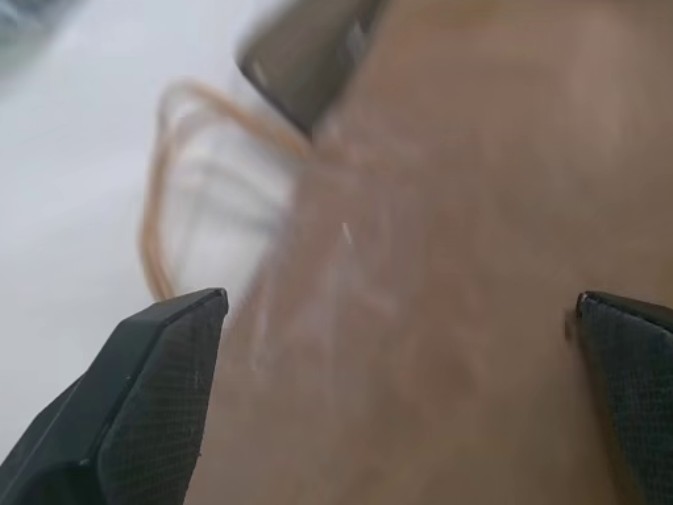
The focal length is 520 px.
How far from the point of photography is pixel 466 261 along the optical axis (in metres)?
0.108

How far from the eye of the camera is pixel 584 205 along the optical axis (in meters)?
0.103

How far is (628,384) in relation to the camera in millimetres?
82

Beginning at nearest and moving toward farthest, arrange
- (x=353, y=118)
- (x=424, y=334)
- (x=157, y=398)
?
(x=157, y=398) → (x=424, y=334) → (x=353, y=118)

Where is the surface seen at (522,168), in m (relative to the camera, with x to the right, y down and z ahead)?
(0.040, -0.018, 0.110)

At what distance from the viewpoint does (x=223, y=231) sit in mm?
202

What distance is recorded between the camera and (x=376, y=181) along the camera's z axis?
0.126m

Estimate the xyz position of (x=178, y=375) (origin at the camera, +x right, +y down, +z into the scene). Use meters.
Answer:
(-0.023, 0.018, 0.078)

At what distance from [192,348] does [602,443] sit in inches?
2.83

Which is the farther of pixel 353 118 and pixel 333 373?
pixel 353 118

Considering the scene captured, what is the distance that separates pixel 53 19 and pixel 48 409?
1.269 ft

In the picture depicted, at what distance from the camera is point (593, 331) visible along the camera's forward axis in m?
0.090

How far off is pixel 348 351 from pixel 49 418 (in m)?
0.059

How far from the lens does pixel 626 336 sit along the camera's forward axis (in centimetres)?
8.4

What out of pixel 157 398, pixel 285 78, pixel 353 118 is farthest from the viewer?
pixel 285 78

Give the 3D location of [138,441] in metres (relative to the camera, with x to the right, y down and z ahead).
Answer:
(-0.025, 0.024, 0.065)

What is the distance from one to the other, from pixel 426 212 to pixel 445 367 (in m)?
0.035

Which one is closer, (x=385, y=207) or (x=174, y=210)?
(x=385, y=207)

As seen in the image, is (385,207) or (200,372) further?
(385,207)

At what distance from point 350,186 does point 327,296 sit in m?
0.029

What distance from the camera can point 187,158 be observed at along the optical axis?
0.231 meters

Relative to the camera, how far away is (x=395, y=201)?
121 mm
